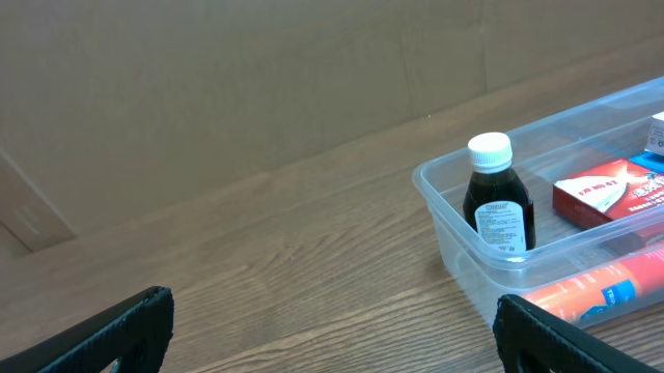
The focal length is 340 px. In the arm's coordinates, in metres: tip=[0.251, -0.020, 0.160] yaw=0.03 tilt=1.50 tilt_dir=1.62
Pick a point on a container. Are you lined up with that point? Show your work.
Container: at (596, 134)
Going straight down, the gripper lands: below the image
Gap right in the image: about 0.225 m
Gap up in the image: about 0.228 m
Image right, in the arm's axes = (cos(yaw), sin(yaw)) = (cos(0.03), sin(0.03)) = (1.000, 0.030)
Image up, in the arm's axes = (-sin(yaw), cos(yaw)) = (-0.030, 1.000)
Move = gap right * image right + gap up * image up = 0.225 * (1.000, 0.030) + 0.228 * (-0.030, 1.000) = (0.218, 0.235) m
Goal = tip + move = (0.251, -0.020) + (0.218, 0.235) = (0.469, 0.215) m
Length of the move = sqrt(0.218^2 + 0.235^2) = 0.321 m
Lined up (within 0.02 m)? 0.321 >= 0.02, so no
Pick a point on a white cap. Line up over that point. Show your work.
White cap: at (490, 146)
Going straight down, the gripper lands: below the image
Gap right in the image: about 0.107 m
Gap up in the image: about 0.168 m
Image right, in the arm's axes = (cos(yaw), sin(yaw)) = (cos(0.03), sin(0.03)) = (1.000, 0.030)
Image up, in the arm's axes = (-sin(yaw), cos(yaw)) = (-0.030, 1.000)
Move = gap right * image right + gap up * image up = 0.107 * (1.000, 0.030) + 0.168 * (-0.030, 1.000) = (0.102, 0.171) m
Goal = tip + move = (0.251, -0.020) + (0.102, 0.171) = (0.353, 0.151) m
Length of the move = sqrt(0.102^2 + 0.171^2) = 0.199 m
Lined up before moving (within 0.02 m)? 0.199 >= 0.02, so no
